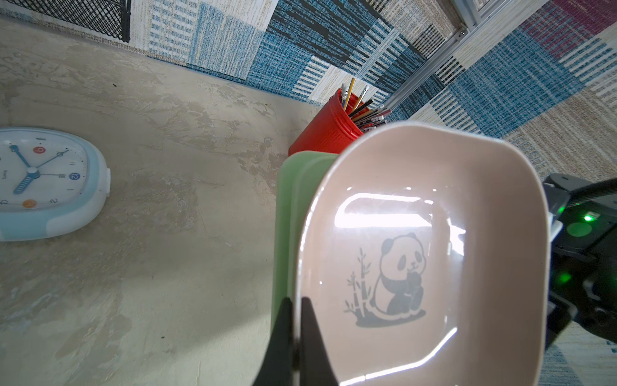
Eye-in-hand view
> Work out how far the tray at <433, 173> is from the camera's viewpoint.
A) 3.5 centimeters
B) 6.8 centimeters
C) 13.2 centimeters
C) 13.2 centimeters
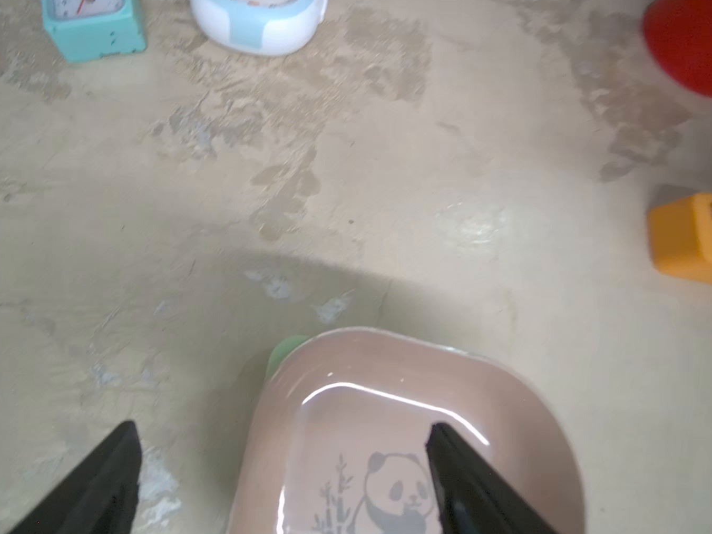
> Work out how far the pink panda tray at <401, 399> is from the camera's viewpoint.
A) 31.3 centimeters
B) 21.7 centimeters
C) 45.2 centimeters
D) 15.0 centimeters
B) 21.7 centimeters
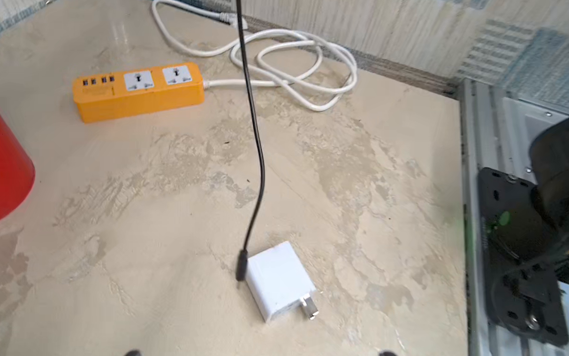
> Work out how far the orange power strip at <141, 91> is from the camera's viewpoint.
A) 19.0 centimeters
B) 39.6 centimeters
B) 39.6 centimeters
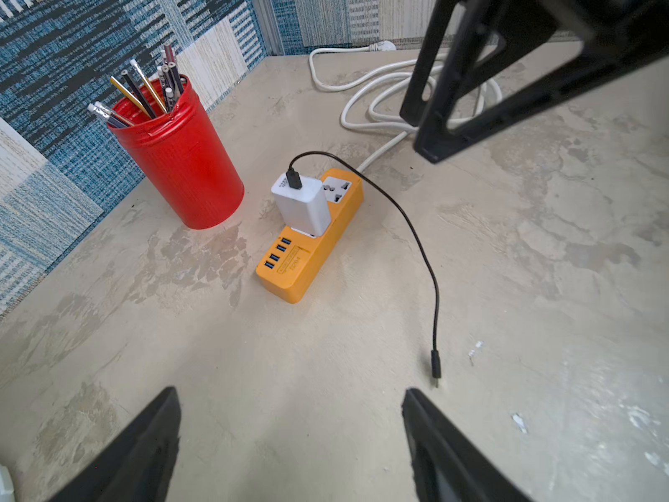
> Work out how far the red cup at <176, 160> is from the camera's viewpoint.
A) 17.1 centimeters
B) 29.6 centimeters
B) 29.6 centimeters
